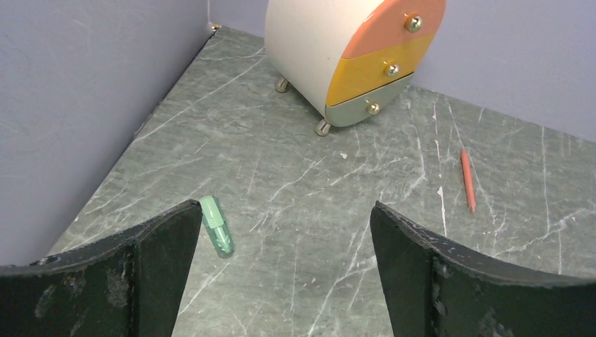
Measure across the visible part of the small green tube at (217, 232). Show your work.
Actual size ~ 8.7 cm
Edges: (204, 197), (227, 257)
Size in the image = sqrt((227 - 204)**2 + (257 - 197)**2) = 64 px
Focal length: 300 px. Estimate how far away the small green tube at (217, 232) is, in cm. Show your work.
Depth = focal length * actual size / size in the image = 300 * 8.7 / 64 = 40.8 cm
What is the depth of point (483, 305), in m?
0.059
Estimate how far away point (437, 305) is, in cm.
7.8
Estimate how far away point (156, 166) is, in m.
0.443
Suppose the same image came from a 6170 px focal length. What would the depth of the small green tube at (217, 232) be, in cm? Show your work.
Depth = focal length * actual size / size in the image = 6170 * 8.7 / 64 = 838.7 cm
